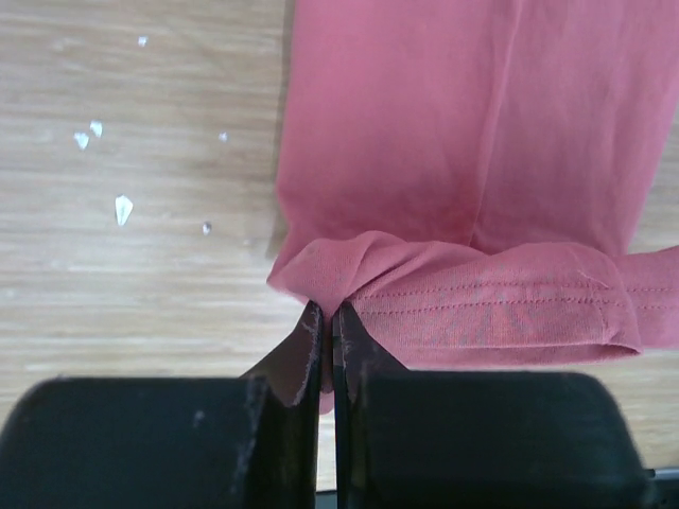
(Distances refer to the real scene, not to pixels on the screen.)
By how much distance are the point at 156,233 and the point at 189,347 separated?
0.256ft

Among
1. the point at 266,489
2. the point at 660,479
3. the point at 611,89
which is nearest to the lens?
the point at 266,489

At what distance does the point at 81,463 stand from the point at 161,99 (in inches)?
8.91

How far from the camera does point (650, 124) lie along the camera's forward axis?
0.258 meters

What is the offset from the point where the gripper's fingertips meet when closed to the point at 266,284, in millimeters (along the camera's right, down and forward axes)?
(-43, -1, 113)

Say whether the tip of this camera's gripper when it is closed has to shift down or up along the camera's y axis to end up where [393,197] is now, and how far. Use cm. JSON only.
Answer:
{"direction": "up", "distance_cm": 5.4}

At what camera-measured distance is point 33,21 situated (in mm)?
200

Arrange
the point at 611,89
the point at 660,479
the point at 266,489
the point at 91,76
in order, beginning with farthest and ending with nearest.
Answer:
the point at 660,479 > the point at 611,89 > the point at 91,76 > the point at 266,489

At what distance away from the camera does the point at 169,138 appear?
226 mm

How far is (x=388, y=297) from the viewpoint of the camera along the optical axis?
14.5 cm

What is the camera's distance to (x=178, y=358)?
0.272m

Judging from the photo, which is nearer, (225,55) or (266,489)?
(266,489)

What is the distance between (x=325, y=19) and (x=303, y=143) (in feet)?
0.210

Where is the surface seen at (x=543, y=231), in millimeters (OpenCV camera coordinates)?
(132, -16, 270)

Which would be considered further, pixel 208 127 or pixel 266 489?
pixel 208 127

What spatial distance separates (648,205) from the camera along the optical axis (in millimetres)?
282

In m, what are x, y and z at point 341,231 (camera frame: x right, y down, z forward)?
(0.000, -0.015, 0.250)

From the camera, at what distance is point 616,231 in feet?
0.914

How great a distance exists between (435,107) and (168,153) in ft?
0.499

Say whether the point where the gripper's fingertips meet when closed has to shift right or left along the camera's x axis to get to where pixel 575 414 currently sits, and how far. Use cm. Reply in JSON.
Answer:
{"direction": "right", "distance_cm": 2.2}

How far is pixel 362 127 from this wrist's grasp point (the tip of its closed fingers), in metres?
0.126

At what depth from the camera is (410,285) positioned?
0.145 meters

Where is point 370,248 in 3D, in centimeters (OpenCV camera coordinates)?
(1.1, -0.3, 14.6)

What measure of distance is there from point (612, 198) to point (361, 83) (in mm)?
182

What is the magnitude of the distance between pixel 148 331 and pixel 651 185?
34.5cm

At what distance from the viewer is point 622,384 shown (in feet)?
1.101

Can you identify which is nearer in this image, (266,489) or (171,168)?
(266,489)
